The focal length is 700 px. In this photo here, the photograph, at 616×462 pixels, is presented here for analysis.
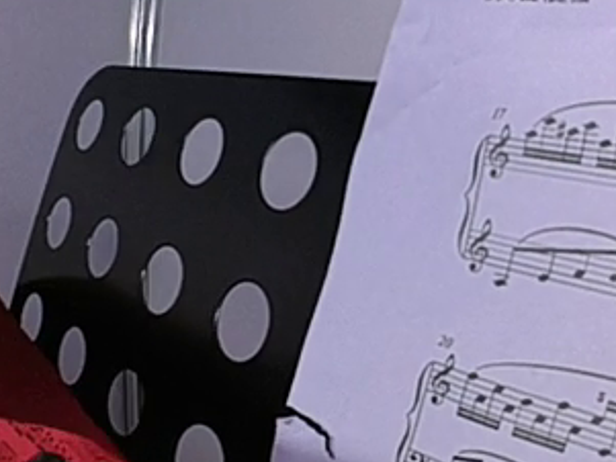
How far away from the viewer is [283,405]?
168 millimetres

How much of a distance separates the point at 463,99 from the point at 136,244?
13.8 centimetres

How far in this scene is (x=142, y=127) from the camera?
9.90 inches

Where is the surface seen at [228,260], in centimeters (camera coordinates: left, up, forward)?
(2.3, -0.9, 19.8)

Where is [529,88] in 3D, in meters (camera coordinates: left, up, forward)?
(-0.044, 0.028, 0.130)

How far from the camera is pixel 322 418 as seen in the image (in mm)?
153

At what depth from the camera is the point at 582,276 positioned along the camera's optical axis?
0.117 meters

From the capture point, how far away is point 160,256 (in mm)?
224

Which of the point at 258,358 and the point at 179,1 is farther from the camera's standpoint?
the point at 179,1

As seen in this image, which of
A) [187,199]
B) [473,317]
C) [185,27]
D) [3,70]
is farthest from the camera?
[185,27]

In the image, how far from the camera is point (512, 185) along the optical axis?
0.427 ft

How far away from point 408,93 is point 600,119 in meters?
0.047

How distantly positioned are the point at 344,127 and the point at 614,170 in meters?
0.076

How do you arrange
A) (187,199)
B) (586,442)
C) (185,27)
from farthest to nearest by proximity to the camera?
(185,27) → (187,199) → (586,442)

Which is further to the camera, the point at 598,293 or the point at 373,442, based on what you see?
the point at 373,442

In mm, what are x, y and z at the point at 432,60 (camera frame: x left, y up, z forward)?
(-28, 38, 149)

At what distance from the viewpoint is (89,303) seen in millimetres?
255

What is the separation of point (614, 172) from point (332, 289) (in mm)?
69

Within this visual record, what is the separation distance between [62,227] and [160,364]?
0.104 metres

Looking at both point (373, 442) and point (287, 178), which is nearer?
point (373, 442)

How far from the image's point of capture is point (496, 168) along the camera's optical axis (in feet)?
0.437

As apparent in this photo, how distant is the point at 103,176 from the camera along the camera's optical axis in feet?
0.874

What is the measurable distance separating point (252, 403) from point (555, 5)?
120 mm
